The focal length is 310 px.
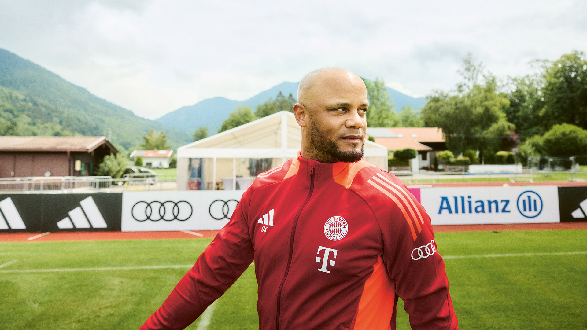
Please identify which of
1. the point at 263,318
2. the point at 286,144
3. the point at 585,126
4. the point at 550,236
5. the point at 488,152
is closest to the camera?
the point at 263,318

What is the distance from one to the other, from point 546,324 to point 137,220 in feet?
29.7

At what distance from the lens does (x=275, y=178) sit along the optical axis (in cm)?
140

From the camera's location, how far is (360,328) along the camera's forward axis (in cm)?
114

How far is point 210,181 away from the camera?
16.4 m

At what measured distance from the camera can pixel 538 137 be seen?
1453 inches

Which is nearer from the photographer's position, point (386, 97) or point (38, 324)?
point (38, 324)

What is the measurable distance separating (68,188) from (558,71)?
6203cm

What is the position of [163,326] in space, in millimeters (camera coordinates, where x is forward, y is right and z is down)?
(1286, -533, 660)

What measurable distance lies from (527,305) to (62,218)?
35.1 feet

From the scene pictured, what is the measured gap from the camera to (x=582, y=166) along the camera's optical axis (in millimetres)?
31031

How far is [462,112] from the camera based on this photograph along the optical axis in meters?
36.1

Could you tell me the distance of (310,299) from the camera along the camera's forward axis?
114 cm

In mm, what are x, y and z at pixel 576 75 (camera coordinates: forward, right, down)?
(45906, 41311, -13087)

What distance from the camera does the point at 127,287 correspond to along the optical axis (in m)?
4.93

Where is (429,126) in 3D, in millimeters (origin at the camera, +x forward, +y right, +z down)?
(44781, 19334, -5502)

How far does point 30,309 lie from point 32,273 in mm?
1786

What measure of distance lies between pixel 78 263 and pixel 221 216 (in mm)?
3648

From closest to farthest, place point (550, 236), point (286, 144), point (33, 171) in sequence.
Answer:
point (550, 236)
point (286, 144)
point (33, 171)

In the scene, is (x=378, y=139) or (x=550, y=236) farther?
(x=378, y=139)

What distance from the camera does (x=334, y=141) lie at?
1203 millimetres

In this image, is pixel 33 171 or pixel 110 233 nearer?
pixel 110 233

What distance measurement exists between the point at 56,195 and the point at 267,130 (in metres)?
9.97
